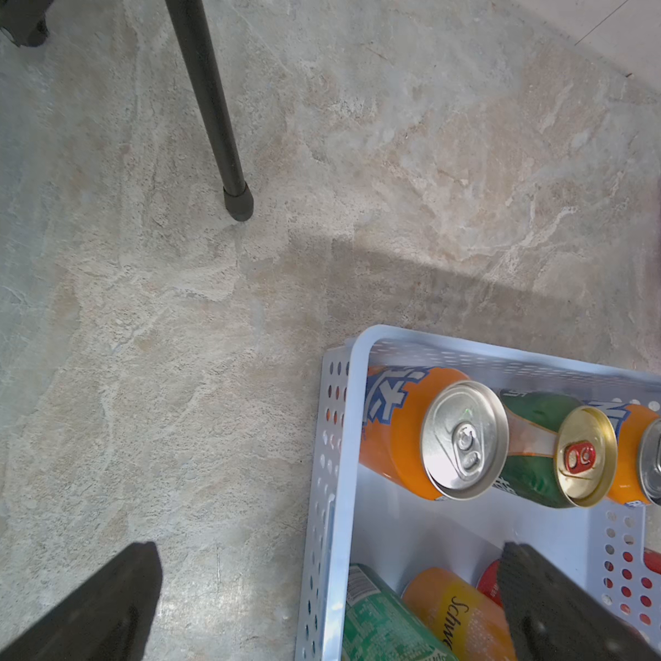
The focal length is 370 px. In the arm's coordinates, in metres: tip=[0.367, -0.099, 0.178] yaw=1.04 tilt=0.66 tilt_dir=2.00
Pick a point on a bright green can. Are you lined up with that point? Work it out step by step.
Bright green can: pixel (561, 464)
Where the gripper would land if lowered straight down: (231, 443)
Error right in the picture ≈ 0.159 m
Error up in the picture ≈ -0.004 m
Picture right, in the arm's axes = (cos(yaw), sin(yaw)) = (cos(1.04), sin(1.04)) = (0.506, 0.862)
Picture up, in the arm's axes = (-sin(yaw), cos(yaw)) = (-0.862, 0.506)
Move = error right × picture right + error up × picture up = 0.159 × (0.506, 0.862) + (-0.004) × (-0.862, 0.506) = (0.084, 0.135) m
New position = tip + move = (0.367, -0.099) + (0.084, 0.135) = (0.451, 0.036) m
Distance to move = √(0.084² + 0.135²) = 0.159 m
Lined up (within 0.02 m)? 0.159 ≥ 0.02, so no
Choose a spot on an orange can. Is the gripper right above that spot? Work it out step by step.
Orange can: pixel (435, 418)
Where the gripper would land if lowered straight down: (231, 443)
Error right in the picture ≈ 0.076 m
Error up in the picture ≈ 0.023 m
Picture right, in the arm's axes = (cos(yaw), sin(yaw)) = (cos(1.04), sin(1.04)) = (0.506, 0.862)
Picture up, in the arm's axes = (-sin(yaw), cos(yaw)) = (-0.862, 0.506)
Move = error right × picture right + error up × picture up = 0.076 × (0.506, 0.862) + 0.023 × (-0.862, 0.506) = (0.019, 0.077) m
New position = tip + move = (0.367, -0.099) + (0.019, 0.077) = (0.386, -0.022) m
Distance to move = √(0.019² + 0.077²) = 0.079 m
Lined up (within 0.02 m)? 0.079 ≥ 0.02, so no
